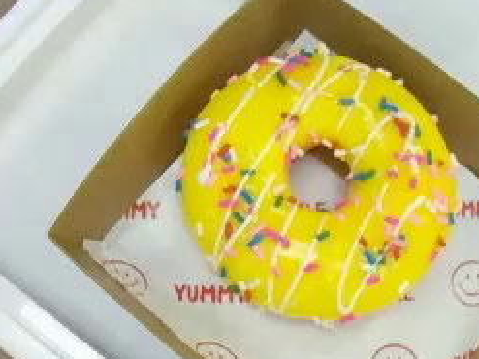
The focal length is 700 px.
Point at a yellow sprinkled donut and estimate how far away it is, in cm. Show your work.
Pixel: (328, 266)
Edge pixels: (227, 85), (408, 289)
Span in pixels = √((408 − 227)² + (289 − 85)²) = 273 px
Real span ≈ 9.0 cm
Distance = focal length × real span / span in pixels = 700 × 9.0 / 273 = 23.1 cm
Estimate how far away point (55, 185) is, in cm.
23.8
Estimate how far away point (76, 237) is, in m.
0.222
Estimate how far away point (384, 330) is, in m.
0.248
